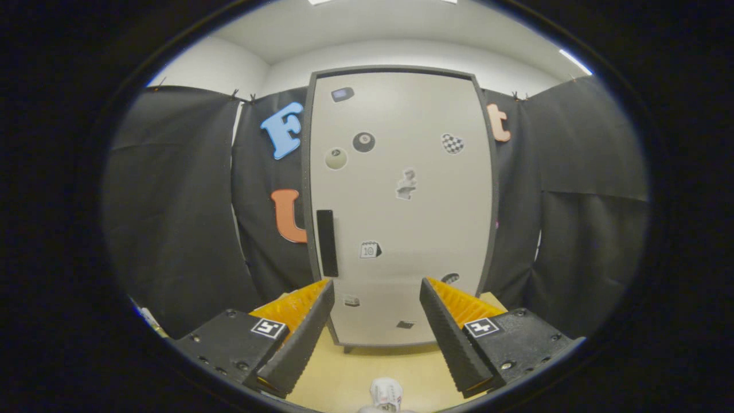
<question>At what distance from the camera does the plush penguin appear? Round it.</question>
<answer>I can't answer that: there isn't a plush penguin in the photo.</answer>
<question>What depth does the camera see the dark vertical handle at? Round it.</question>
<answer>I'd estimate 34 cm.</answer>
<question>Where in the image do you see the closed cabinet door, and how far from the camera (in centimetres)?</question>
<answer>(424, 229), 34 cm</answer>
